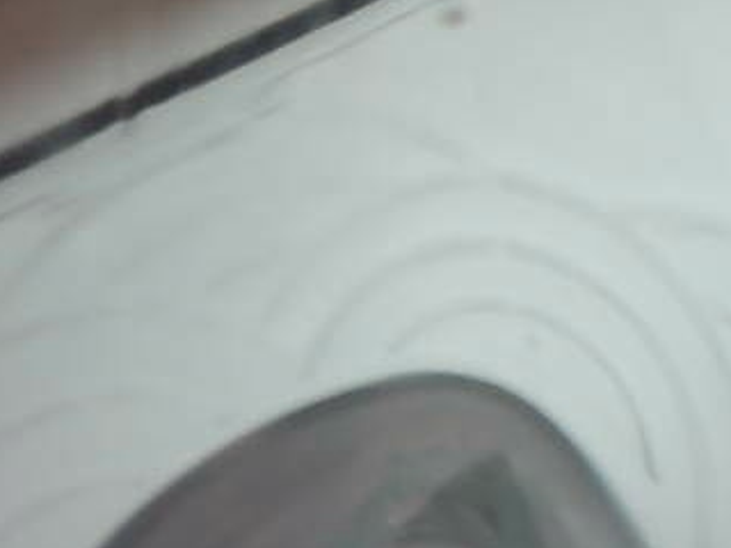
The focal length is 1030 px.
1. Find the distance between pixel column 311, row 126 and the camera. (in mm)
336 millimeters
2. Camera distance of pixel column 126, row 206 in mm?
327 millimeters
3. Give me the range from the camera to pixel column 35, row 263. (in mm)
318 millimeters
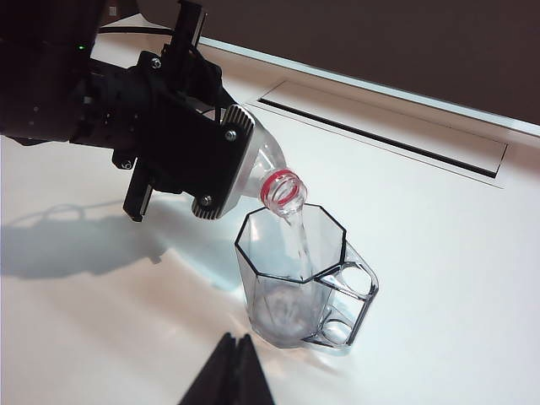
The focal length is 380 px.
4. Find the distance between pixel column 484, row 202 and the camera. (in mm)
453 millimeters
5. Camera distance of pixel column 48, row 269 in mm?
376 millimeters
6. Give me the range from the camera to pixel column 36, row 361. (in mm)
307 millimeters
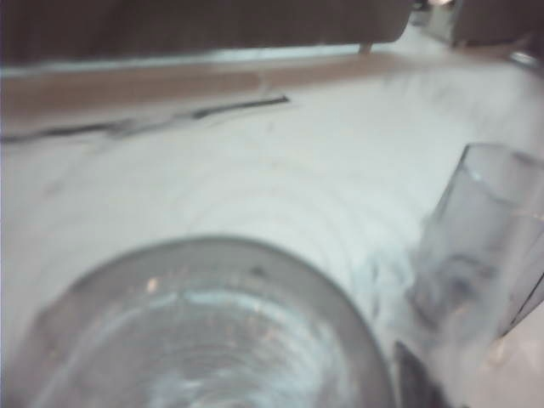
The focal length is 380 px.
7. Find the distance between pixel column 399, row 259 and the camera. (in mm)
293 millimeters
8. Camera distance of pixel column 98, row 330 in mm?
207 millimeters
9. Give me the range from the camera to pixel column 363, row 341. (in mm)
230 millimeters
